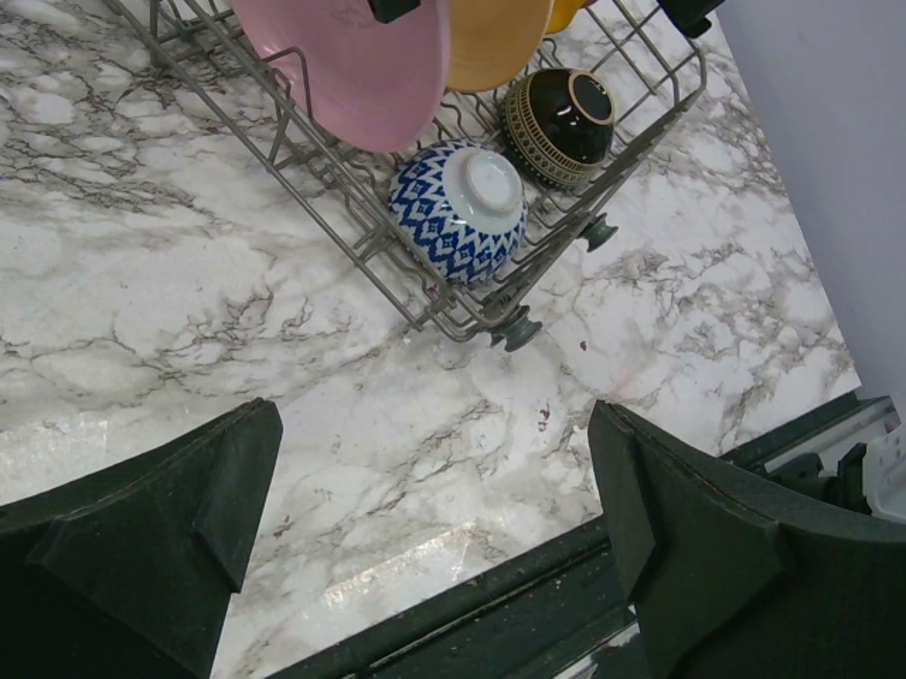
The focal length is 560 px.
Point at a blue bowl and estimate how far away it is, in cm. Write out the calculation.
Pixel: (457, 198)
Opposite edges: (419, 152), (508, 257)
Size in the image = √((508 - 419)² + (257 - 152)²) = 138 px
Physical size ≈ 10.2 cm
Distance from the camera = focal length × physical size / size in the image = 560 × 10.2 / 138 = 41.4 cm
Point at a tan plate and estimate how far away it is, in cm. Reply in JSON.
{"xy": [496, 34], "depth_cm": 40.3}
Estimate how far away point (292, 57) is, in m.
0.389
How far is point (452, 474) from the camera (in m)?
0.403
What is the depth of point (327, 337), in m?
0.383
